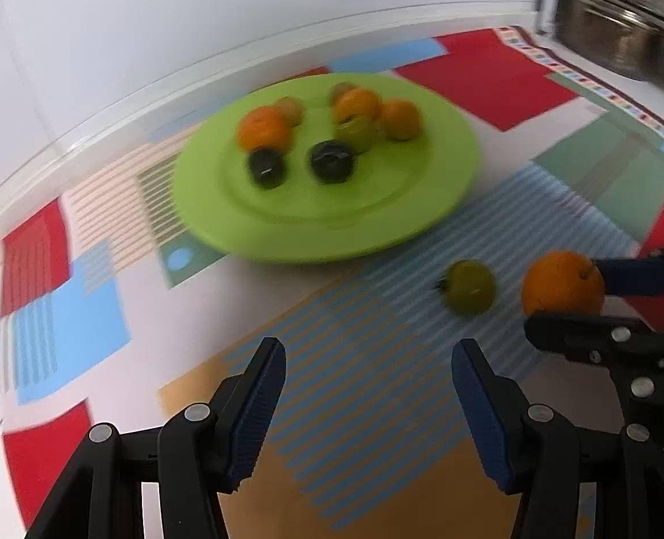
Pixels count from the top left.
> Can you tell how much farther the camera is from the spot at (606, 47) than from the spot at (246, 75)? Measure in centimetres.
4.6 cm
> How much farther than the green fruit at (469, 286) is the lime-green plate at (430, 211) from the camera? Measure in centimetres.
3.2 cm
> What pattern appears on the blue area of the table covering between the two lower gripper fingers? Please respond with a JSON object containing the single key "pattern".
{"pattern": "stripes"}
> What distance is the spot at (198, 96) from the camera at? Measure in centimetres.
28.1 cm
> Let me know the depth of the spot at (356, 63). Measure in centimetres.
32.8 cm
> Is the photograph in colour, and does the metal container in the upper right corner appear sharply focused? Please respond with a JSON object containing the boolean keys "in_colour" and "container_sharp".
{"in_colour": true, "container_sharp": false}
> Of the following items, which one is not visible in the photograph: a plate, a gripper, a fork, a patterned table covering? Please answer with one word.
Fork
